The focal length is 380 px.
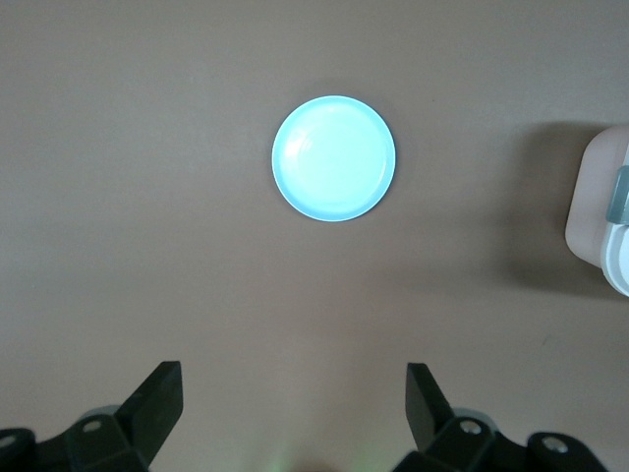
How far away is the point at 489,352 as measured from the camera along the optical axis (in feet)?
2.054

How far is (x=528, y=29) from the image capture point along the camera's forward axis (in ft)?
1.759

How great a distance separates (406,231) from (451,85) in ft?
0.743

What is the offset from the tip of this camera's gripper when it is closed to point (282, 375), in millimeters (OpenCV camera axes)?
(-51, 173, 499)

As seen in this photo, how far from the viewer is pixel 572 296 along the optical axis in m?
0.599

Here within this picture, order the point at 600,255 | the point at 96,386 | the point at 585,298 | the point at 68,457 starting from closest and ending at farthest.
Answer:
the point at 68,457 < the point at 600,255 < the point at 585,298 < the point at 96,386

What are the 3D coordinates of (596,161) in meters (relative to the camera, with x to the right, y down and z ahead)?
(0.371, -0.104, 0.502)

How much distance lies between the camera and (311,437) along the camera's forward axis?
0.681m

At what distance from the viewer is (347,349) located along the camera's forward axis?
64.5cm

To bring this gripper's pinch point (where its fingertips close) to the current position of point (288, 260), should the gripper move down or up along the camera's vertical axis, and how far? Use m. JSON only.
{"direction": "up", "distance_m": 0.030}

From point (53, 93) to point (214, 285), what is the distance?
15.81 inches

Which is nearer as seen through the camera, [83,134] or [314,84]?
[314,84]

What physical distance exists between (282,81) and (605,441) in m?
0.792

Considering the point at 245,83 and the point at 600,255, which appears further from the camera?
the point at 245,83

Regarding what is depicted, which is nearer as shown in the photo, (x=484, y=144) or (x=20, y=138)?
(x=484, y=144)

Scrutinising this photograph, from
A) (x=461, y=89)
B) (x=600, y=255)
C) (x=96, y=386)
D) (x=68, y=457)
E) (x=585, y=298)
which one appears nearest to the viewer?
(x=68, y=457)

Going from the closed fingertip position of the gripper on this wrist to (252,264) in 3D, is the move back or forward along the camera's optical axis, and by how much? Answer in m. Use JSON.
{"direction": "forward", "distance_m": 0.467}

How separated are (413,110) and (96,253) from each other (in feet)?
1.874

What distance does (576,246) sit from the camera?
0.544 meters

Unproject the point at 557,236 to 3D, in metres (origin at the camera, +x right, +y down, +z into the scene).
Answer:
(0.371, -0.006, 0.584)

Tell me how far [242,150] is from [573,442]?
1.866ft

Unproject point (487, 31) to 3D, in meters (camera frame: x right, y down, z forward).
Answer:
(0.244, -0.298, 0.541)

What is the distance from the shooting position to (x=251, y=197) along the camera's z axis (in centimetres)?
61.1

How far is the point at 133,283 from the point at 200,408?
257 millimetres

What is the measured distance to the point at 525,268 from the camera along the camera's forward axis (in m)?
0.597

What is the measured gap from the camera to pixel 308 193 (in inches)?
23.46

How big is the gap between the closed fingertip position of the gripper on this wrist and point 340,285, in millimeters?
464
